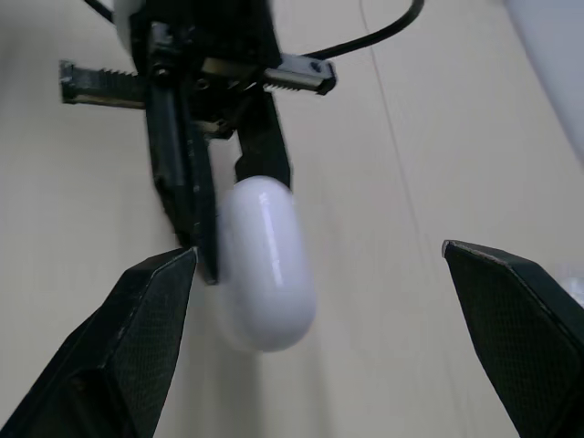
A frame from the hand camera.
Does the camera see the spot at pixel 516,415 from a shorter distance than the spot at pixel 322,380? Yes
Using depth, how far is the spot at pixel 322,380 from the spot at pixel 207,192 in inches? Estimated: 6.9 inches.
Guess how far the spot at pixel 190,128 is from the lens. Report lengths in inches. Roughly 5.0 inches from the viewpoint.
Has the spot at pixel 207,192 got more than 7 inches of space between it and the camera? No
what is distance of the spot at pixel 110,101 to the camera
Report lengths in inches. Approximately 5.2 inches.
